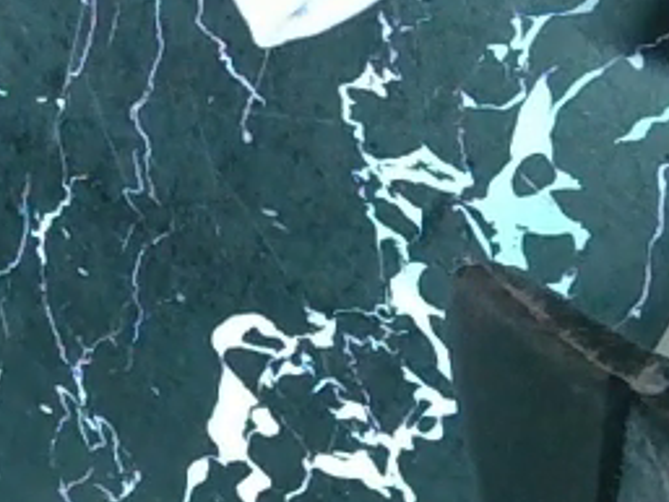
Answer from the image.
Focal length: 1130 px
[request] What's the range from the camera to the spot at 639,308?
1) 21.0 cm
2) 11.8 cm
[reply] 1
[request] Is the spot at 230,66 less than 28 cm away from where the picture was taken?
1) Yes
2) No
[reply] 1
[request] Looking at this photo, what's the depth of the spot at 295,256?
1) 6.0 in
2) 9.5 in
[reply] 2
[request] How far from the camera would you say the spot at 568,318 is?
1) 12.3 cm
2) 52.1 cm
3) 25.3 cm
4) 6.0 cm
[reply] 1
